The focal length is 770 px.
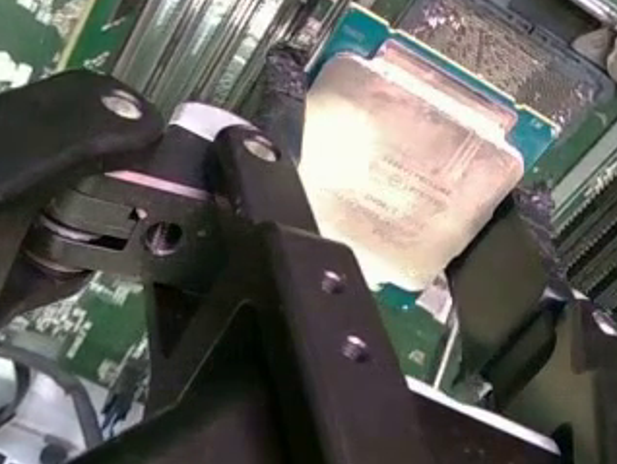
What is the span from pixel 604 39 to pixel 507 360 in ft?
0.276

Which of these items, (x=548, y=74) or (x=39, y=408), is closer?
(x=548, y=74)

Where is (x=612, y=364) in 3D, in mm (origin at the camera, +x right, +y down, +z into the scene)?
(44, 19, 109)

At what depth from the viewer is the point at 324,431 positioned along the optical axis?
0.220 ft

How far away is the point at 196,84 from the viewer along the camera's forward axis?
18.5cm

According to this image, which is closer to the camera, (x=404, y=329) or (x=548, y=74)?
(x=548, y=74)

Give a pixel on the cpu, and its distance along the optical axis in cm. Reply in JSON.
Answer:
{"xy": [398, 171], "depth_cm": 14.2}

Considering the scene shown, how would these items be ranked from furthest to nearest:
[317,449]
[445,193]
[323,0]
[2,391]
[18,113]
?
1. [2,391]
2. [323,0]
3. [445,193]
4. [18,113]
5. [317,449]

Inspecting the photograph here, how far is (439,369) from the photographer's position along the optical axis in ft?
0.773

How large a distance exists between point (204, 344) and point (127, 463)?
0.031 meters

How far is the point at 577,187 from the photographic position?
0.638 feet

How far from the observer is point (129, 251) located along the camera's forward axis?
0.339 ft

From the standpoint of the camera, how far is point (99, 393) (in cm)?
25.2

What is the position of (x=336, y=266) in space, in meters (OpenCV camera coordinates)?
(0.003, 0.004, 0.088)

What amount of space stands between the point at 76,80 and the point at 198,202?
2.3cm

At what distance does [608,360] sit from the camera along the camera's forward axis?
0.109 m

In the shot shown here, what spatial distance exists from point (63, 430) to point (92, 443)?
0.238 ft

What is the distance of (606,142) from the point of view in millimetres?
186
